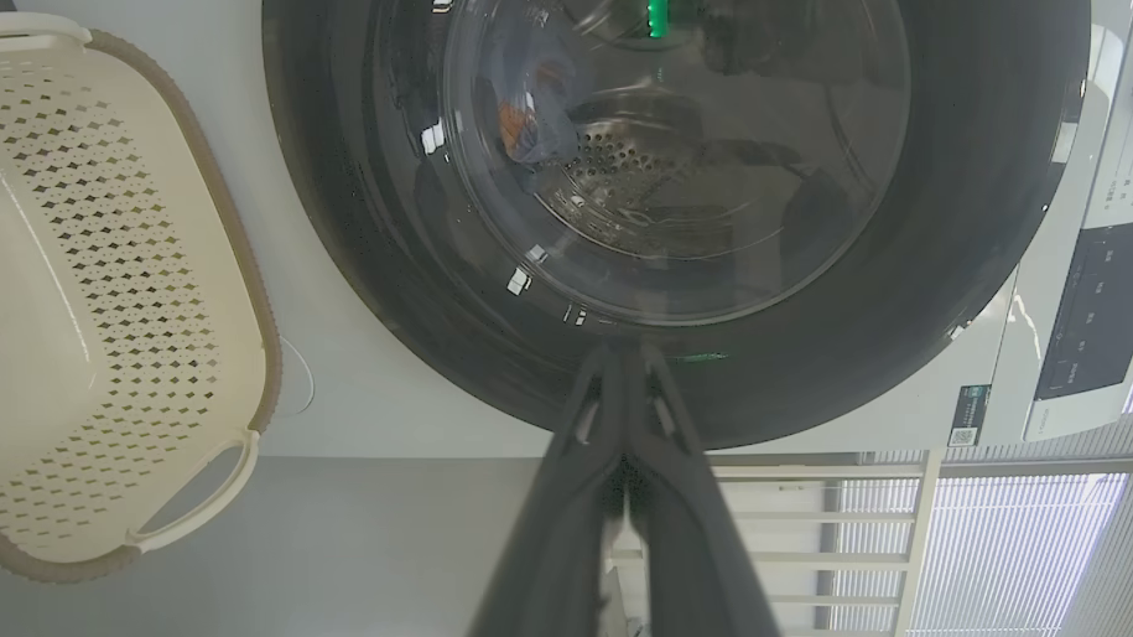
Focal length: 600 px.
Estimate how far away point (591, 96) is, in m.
0.395
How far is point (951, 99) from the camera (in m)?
0.356
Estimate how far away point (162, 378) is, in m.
0.470
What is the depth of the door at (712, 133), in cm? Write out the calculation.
Physical span ≈ 46.3 cm
Endpoints: (284, 133), (1055, 133)
Span in the image = 1055 - 284 = 771 px
Distance = focal length × physical span / span in the image = 600 × 46.3 / 771 = 36.0 cm
